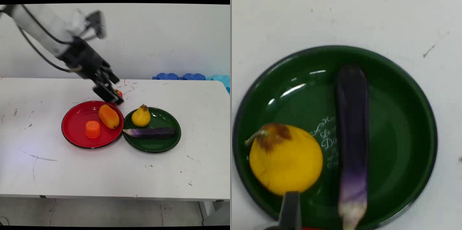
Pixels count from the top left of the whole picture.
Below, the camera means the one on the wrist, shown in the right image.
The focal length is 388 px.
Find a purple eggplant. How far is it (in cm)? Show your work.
Pixel: (352, 149)
Opposite edges: (339, 151), (368, 151)
Size in the image = 368 - 339 = 29 px
Actual size: about 3.1 cm
Distance from the camera = focal length * actual size / size in the image = 388 * 3.1 / 29 = 41.5 cm
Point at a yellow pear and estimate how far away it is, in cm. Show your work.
Pixel: (286, 160)
Opposite edges: (258, 179), (311, 135)
Size in the image = sqrt((311 - 258)^2 + (179 - 135)^2) = 69 px
Actual size: about 7.1 cm
Distance from the camera = focal length * actual size / size in the image = 388 * 7.1 / 69 = 39.9 cm
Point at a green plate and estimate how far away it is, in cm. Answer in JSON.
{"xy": [405, 141], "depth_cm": 44.2}
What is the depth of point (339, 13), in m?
0.513
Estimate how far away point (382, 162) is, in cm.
43.7
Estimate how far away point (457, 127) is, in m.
0.453
